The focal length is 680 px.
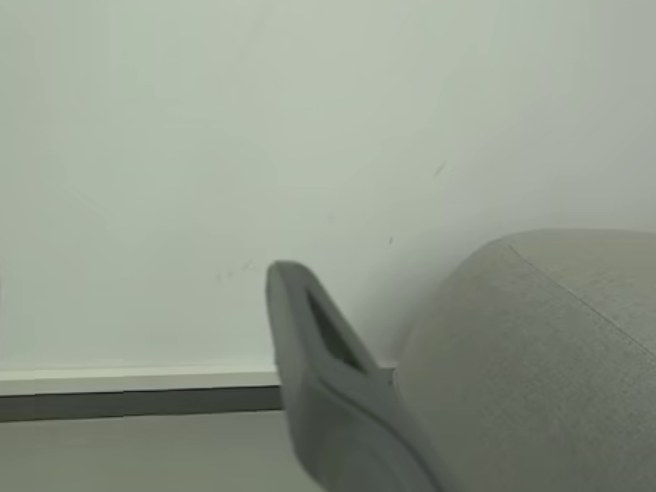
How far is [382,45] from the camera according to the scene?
2.280 ft

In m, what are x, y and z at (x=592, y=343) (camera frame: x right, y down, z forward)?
(0.209, 0.081, 0.627)

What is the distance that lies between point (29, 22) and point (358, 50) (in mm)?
312

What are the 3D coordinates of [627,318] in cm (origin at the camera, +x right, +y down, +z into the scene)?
(23.6, 6.0, 63.4)

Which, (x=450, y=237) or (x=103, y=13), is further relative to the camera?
(x=450, y=237)

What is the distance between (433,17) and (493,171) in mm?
207

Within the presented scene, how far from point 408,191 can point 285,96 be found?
19.9 centimetres

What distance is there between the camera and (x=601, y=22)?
2.669 feet

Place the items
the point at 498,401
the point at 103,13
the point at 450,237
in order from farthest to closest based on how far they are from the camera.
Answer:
the point at 450,237, the point at 498,401, the point at 103,13

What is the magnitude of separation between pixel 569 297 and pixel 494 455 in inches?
6.09

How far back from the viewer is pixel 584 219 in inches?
37.53

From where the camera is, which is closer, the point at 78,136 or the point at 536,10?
the point at 78,136

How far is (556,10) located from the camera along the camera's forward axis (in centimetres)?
77.9

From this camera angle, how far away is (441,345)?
73.7cm

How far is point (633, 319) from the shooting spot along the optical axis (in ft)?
2.071

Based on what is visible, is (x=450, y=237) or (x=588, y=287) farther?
(x=450, y=237)

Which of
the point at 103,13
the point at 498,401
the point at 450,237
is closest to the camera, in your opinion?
the point at 103,13

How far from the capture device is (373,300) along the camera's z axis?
0.854 meters

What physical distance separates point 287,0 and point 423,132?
0.719ft

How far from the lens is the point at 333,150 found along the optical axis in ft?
2.371

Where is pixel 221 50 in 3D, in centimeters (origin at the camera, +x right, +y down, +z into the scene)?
(-9.4, -17.6, 61.4)

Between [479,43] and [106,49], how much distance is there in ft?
1.254

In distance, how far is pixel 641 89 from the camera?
88.7 cm
